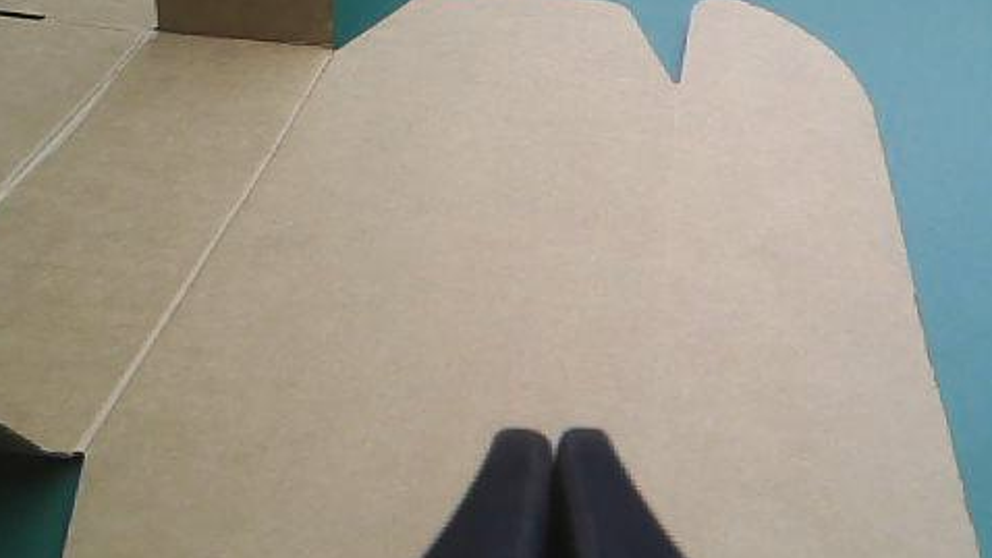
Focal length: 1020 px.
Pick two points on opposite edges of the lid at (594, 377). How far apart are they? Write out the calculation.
True span ≈ 28.4 cm
Edges: (132, 385), (931, 372)
Span in pixels = √((931 - 132)² + (385 - 372)²) = 799 px
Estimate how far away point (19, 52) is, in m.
0.511
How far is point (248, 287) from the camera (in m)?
0.391
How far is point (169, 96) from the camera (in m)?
0.489
